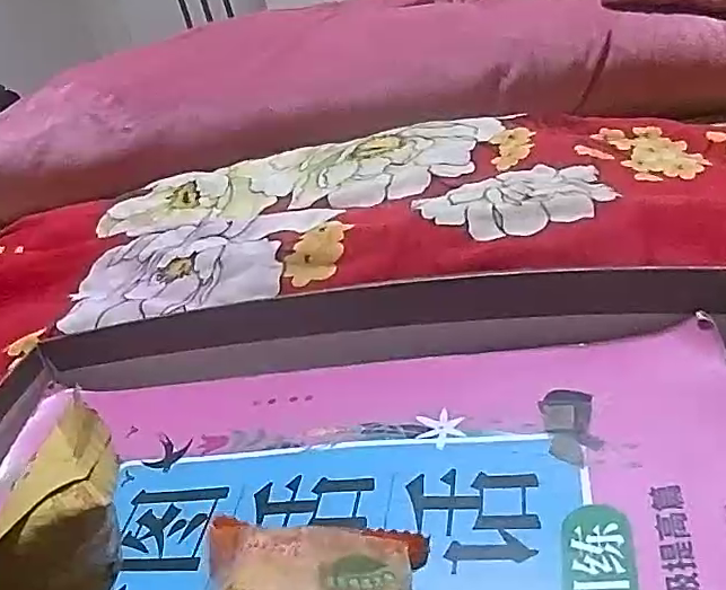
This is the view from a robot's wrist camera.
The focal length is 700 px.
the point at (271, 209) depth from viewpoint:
45.3 cm
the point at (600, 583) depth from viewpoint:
15.6 cm
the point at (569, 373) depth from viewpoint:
23.4 cm
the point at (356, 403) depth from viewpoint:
24.5 cm
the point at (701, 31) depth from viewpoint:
53.4 cm
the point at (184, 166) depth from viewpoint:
58.5 cm
